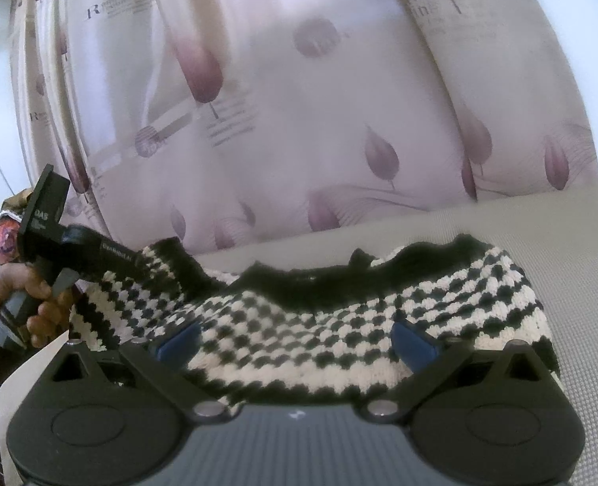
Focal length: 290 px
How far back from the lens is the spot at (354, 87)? 42.0 centimetres
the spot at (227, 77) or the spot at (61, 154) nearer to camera the spot at (227, 77)
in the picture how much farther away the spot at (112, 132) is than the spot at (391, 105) 19.3 centimetres
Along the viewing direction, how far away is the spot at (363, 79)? 40.9 centimetres
